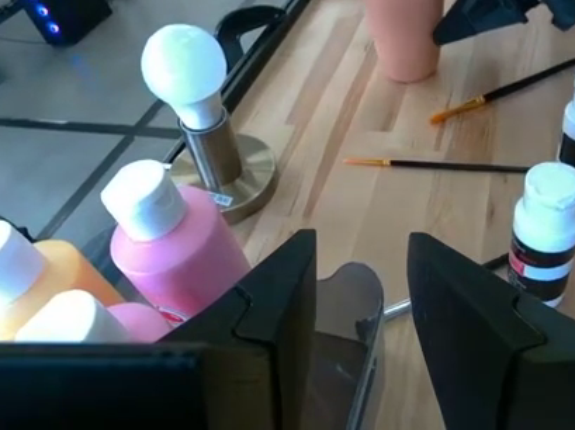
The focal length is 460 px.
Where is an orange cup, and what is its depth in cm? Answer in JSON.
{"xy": [399, 20], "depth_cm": 41.8}
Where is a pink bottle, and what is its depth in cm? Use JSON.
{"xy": [177, 256], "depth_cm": 18.5}
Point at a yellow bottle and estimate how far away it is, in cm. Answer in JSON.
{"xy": [13, 273], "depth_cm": 17.6}
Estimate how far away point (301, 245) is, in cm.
9.6
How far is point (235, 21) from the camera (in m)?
0.587
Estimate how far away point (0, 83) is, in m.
2.887
